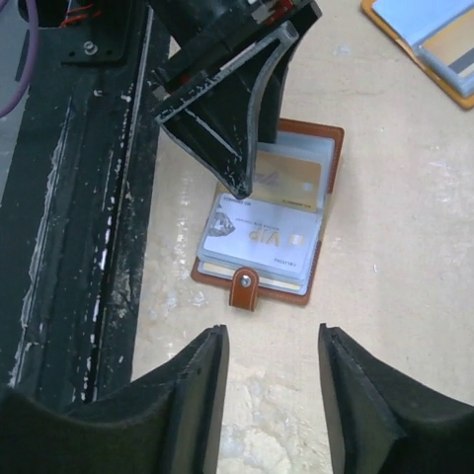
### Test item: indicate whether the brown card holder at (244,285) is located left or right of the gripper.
Left

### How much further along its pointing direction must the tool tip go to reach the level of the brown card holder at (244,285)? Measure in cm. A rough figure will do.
15 cm

